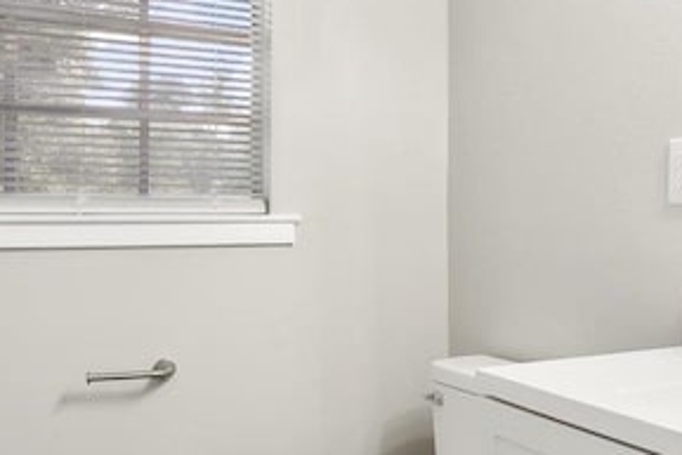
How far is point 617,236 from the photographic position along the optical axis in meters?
1.66

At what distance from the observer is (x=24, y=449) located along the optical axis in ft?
6.25

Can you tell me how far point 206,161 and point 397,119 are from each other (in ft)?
1.78

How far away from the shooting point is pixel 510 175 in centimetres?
202

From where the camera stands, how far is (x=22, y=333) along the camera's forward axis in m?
1.91

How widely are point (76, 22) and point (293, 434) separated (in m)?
1.15

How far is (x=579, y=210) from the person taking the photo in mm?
1770

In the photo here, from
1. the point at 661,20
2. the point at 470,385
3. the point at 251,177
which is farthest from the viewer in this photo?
the point at 251,177

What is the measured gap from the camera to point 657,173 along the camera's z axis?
5.09 feet

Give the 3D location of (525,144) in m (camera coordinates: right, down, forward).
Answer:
(0.46, -0.21, 1.96)

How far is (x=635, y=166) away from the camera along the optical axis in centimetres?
161

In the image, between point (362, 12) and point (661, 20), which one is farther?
point (362, 12)

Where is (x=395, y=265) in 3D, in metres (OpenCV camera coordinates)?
(0.16, 0.11, 2.26)

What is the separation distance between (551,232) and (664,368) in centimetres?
69

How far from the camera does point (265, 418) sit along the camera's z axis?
211cm

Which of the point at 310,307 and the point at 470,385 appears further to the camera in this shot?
the point at 310,307

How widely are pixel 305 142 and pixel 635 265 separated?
936 millimetres

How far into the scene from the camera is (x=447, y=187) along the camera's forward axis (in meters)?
2.31

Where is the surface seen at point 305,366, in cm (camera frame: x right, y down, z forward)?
(-9, 37, 215)

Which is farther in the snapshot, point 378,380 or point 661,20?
point 378,380

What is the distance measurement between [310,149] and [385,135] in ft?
0.76

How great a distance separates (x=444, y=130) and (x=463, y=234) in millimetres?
316

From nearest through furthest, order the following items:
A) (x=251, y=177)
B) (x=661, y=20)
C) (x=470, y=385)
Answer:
(x=661, y=20) → (x=470, y=385) → (x=251, y=177)
